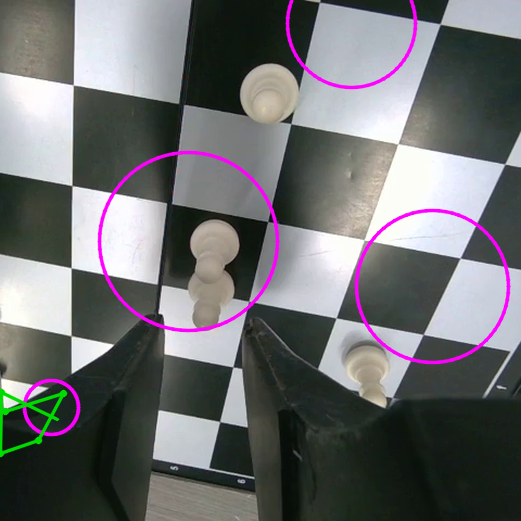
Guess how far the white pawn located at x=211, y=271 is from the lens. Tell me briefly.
I'd say 151 mm.
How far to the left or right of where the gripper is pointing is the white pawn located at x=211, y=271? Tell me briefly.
It's 4 mm to the right.
